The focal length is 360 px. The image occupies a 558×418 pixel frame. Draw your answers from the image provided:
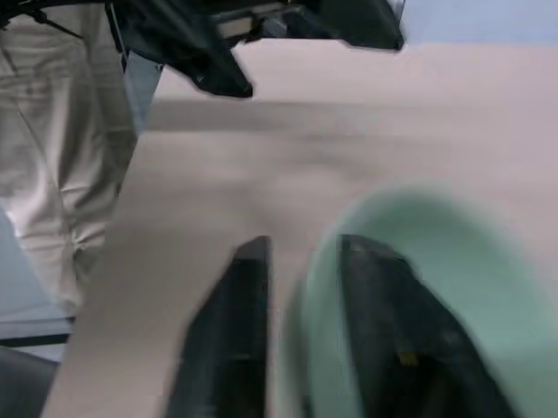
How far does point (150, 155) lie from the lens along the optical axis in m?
0.27

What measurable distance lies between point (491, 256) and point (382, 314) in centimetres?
10.8

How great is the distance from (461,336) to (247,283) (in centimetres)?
4.1

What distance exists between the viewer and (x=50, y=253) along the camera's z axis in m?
0.81

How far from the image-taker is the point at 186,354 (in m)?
0.06

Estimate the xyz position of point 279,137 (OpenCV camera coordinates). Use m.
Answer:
(0.000, -0.059, 0.293)

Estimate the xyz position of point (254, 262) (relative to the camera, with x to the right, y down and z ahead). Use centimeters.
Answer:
(-0.5, 1.2, 7.8)

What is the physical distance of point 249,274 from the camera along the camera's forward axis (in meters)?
0.07

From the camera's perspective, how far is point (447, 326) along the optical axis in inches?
2.56

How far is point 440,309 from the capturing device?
68 millimetres

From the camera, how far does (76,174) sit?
2.454ft

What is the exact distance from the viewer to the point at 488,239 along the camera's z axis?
0.507 feet

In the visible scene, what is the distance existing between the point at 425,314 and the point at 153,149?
0.25 meters

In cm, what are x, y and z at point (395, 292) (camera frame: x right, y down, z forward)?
(2.3, 1.6, 7.0)

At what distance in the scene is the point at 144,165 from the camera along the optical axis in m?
0.26
